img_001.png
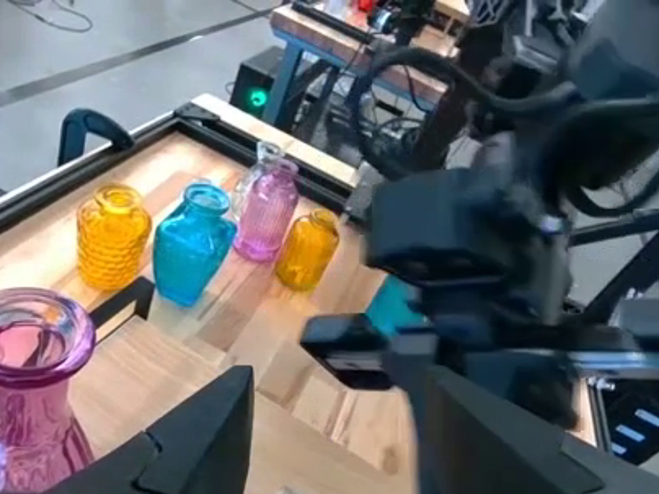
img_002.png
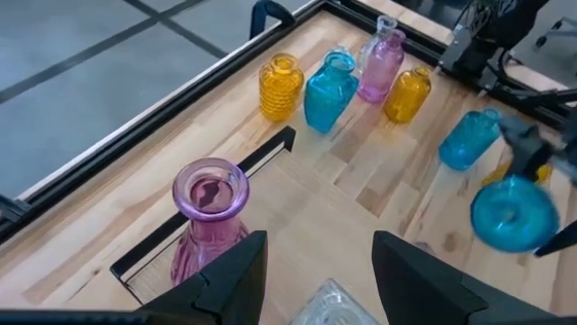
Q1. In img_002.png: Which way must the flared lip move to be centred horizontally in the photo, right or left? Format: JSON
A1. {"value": "right"}

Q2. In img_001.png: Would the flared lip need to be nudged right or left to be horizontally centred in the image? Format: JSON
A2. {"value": "right"}

